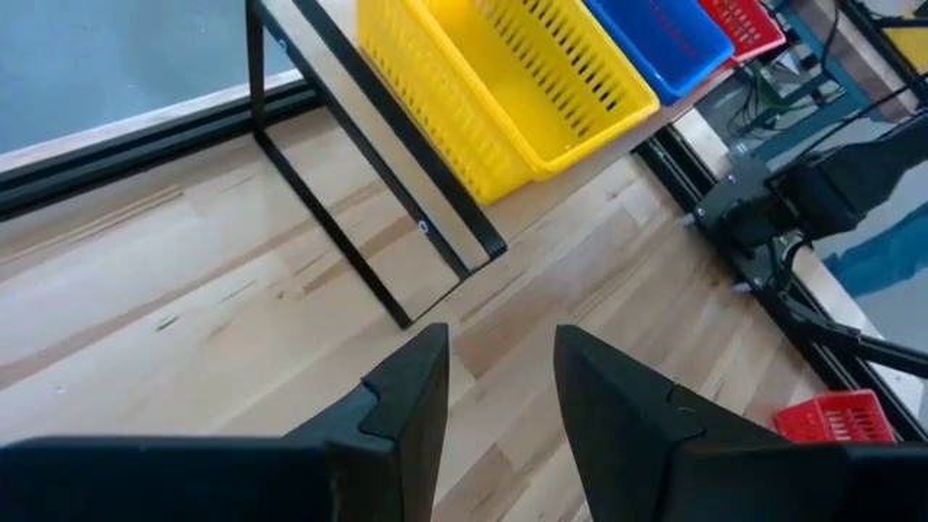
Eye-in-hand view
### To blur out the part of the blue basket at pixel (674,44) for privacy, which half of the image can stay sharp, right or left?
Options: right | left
left

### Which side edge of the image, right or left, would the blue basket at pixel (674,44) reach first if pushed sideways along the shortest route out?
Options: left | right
right

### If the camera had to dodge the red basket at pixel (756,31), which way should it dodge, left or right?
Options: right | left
left

